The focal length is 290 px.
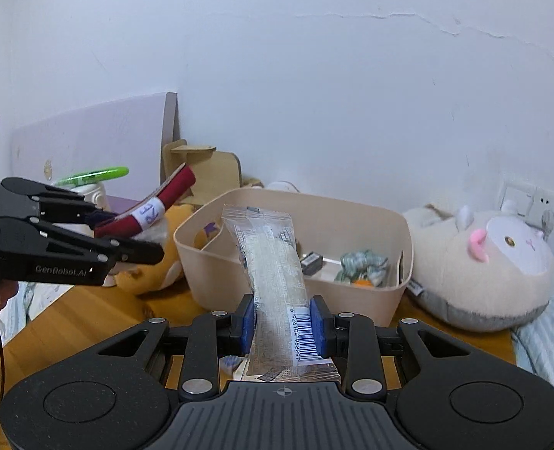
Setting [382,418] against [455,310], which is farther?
[455,310]

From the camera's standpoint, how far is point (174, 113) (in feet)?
2.217

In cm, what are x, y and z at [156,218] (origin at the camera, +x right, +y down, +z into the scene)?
(-9.2, -0.5, 20.7)

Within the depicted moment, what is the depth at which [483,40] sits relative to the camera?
0.352 metres

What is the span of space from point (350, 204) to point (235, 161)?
0.913 feet

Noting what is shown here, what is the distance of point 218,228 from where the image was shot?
1.528ft

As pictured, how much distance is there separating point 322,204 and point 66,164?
992mm

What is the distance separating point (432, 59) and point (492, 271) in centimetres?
39.8

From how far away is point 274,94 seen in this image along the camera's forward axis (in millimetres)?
575

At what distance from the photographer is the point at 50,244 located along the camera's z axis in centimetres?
12.6

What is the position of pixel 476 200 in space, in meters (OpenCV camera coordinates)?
(0.413, -0.055, 0.494)

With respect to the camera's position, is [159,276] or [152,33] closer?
[159,276]

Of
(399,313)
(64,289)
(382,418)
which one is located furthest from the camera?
(64,289)

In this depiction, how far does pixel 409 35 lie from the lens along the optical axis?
0.414 m

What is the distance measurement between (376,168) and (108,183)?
2.501ft

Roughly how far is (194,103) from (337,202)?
0.454 metres

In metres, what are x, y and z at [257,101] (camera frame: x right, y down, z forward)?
(-0.044, -0.274, 0.597)

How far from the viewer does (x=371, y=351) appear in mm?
71

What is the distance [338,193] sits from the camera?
61.9cm

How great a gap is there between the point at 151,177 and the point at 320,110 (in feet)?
1.478

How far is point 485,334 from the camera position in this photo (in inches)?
12.71

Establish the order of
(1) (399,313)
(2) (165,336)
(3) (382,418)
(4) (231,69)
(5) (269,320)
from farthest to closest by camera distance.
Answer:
(4) (231,69), (1) (399,313), (5) (269,320), (2) (165,336), (3) (382,418)

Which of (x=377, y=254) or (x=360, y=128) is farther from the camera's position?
(x=360, y=128)
